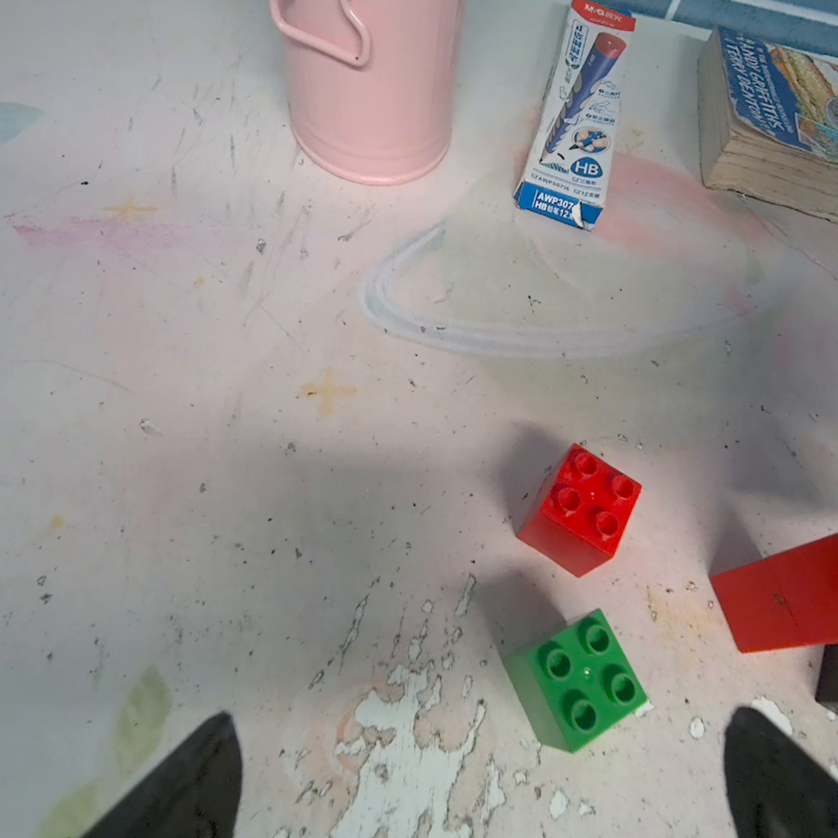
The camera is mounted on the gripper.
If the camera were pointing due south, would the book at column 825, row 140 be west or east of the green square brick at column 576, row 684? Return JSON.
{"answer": "west"}

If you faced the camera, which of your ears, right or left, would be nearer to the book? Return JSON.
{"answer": "left"}

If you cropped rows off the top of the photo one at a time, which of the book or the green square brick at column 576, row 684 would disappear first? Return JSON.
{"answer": "the book"}

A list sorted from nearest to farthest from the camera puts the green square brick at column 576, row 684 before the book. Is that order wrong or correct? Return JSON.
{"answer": "correct"}

